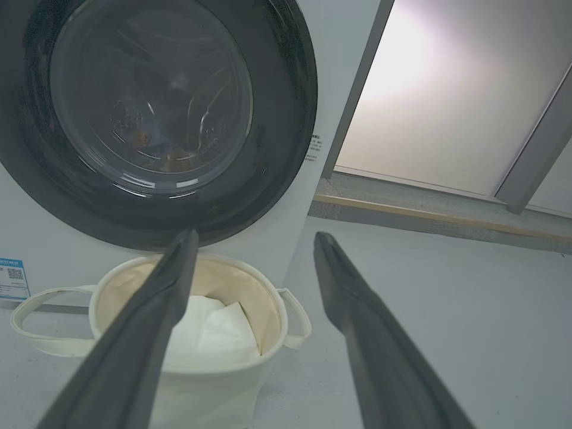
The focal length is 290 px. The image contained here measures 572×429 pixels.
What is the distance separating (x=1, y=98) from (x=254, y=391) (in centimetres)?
57.2

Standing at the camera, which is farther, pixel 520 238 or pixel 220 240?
pixel 520 238

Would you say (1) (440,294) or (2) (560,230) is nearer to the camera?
(1) (440,294)

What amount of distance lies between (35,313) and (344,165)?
154.5cm

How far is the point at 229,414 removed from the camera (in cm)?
46.3

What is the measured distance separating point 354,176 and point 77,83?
147.2 centimetres

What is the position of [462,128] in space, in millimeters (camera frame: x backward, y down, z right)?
(-1731, -499, 1018)

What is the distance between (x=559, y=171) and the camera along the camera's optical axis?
1.885 metres

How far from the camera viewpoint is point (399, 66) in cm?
151.3

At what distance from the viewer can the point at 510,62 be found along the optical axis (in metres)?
1.548

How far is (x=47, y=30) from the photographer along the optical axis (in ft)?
1.175

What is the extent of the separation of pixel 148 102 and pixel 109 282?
1.031ft

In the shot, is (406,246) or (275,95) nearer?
(275,95)

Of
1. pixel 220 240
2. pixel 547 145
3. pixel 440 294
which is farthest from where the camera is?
pixel 547 145

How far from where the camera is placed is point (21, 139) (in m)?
0.394

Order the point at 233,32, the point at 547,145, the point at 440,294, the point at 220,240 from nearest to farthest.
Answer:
the point at 233,32, the point at 220,240, the point at 440,294, the point at 547,145

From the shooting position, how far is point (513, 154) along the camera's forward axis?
1870 millimetres

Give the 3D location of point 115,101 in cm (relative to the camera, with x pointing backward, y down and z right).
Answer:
(-46.7, -19.1, -28.8)

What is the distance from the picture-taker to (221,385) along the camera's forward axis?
40.4 centimetres

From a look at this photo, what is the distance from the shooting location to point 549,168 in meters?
1.778

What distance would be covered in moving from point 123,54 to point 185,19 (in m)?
0.118

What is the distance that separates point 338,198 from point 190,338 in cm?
100.3

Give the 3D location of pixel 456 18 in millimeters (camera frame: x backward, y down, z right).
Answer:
(-1403, -949, 826)
